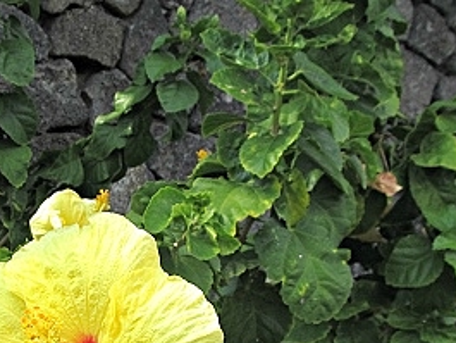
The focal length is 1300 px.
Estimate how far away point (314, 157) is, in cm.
87.3
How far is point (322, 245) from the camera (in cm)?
89.5
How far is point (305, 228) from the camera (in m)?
0.903
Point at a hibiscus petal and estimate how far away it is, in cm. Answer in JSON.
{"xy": [81, 271], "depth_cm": 58.9}
